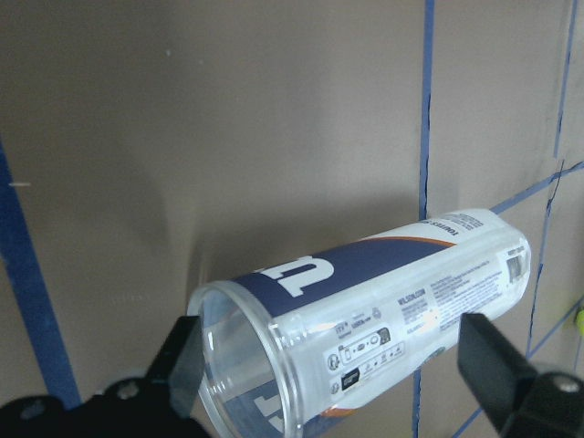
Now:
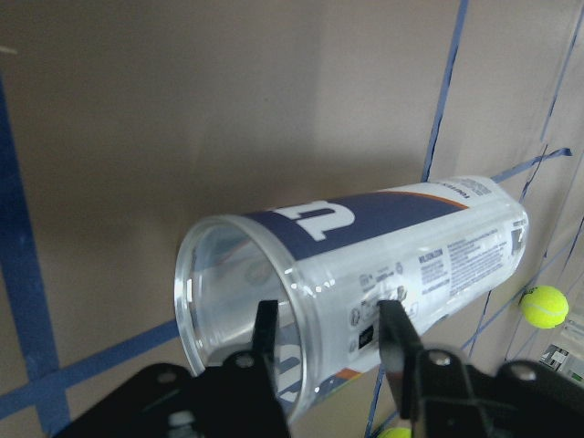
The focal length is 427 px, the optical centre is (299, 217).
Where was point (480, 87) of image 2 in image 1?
[466, 122]
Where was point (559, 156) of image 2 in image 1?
[582, 168]
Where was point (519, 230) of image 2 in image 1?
[516, 257]
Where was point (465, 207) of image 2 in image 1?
[452, 244]
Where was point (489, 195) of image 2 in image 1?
[480, 228]
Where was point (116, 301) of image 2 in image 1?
[132, 365]
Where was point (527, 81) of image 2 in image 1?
[522, 106]
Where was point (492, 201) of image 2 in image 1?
[483, 234]
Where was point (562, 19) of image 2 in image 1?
[548, 42]
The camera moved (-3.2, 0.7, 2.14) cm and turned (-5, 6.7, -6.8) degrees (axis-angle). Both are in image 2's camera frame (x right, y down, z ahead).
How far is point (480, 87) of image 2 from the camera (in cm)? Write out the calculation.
In image 1: (466, 122)
Lens distortion: small
Corrected for the turn = (466, 122) rotated by (5, -6.7, 6.8) degrees = (426, 104)
Shift in x = 426 − 480 = -54 px
Pixels from centre = 426 − 299 = 127 px
Depth = (focal length × move right − pixels from centre × move ahead) / shift = (427 × (-3.2) − 127 × 2.14) / (-54) = (-1366.4 − 271.78) / (-54) = -1638.18 / (-54) = 30.3 cm
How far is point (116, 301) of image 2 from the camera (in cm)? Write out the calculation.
In image 1: (132, 365)
Lens distortion: small
Corrected for the turn = (132, 365) rotated by (5, -6.7, 6.8) degrees = (61, 307)
Shift in x = 61 − 116 = -55 px
Pixels from centre = 61 − 299 = -238 px
Depth = (focal length × move right − pixels from centre × move ahead) / shift = (427 × (-3.2) − (-238) × 2.14) / (-55) = (-1366.4 − (-509.32)) / (-55) = -857.08 / (-55) = 15.6 cm
